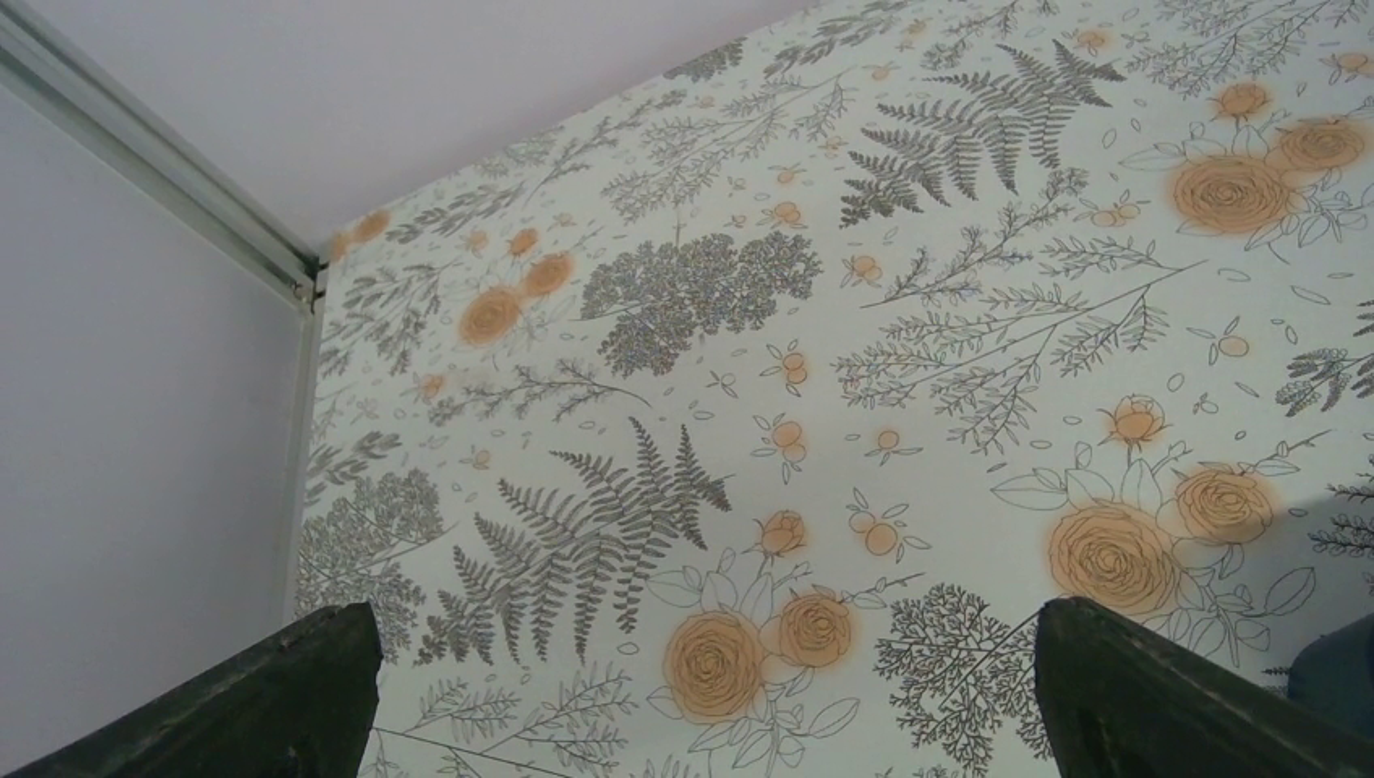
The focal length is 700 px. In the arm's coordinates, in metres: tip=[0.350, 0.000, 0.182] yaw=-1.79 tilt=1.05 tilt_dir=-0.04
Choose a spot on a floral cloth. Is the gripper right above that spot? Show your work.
Floral cloth: at (861, 352)
Spot straight below the gripper: (865, 764)
Offset right in the image ~ 0.020 m
Offset up in the image ~ 0.162 m
Image right, in the arm's axes = (cos(yaw), sin(yaw)) = (cos(-1.79), sin(-1.79)) = (-0.217, -0.976)
Image up, in the arm's axes = (-sin(yaw), cos(yaw)) = (0.976, -0.217)
Move = offset right * image right + offset up * image up = 0.020 * (-0.217, -0.976) + 0.162 * (0.976, -0.217) = (0.154, -0.055) m
New position = tip + move = (0.350, 0.000) + (0.154, -0.055) = (0.504, -0.055) m
Distance to move = sqrt(0.154**2 + (-0.055)**2) = 0.164 m
Lined up (within 0.02 m)? 0.164 >= 0.02, so no
